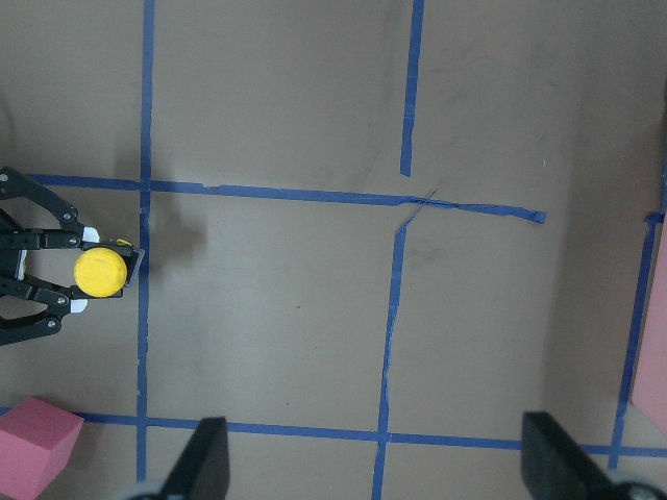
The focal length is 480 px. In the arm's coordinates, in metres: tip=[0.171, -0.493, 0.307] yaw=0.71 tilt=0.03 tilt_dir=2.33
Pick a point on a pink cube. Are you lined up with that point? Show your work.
Pink cube: pixel (38, 431)
Going straight down, the gripper lands at: (351, 288)
Gap right in the image ≈ -0.292 m
Gap up in the image ≈ -0.123 m
Image right, in the arm's axes = (cos(yaw), sin(yaw)) = (cos(0.71), sin(0.71)) = (0.758, 0.652)
Image up, in the arm's axes = (-sin(yaw), cos(yaw)) = (-0.652, 0.758)
Move = gap right × image right + gap up × image up = -0.292 × (0.758, 0.652) + (-0.123) × (-0.652, 0.758) = (-0.141, -0.284) m
New position = tip + move = (0.171, -0.493) + (-0.141, -0.284) = (0.030, -0.777) m
Distance to move = √((-0.141)² + (-0.284)²) = 0.317 m
Lined up (within 0.02 m)? 0.317 ≥ 0.02, so no
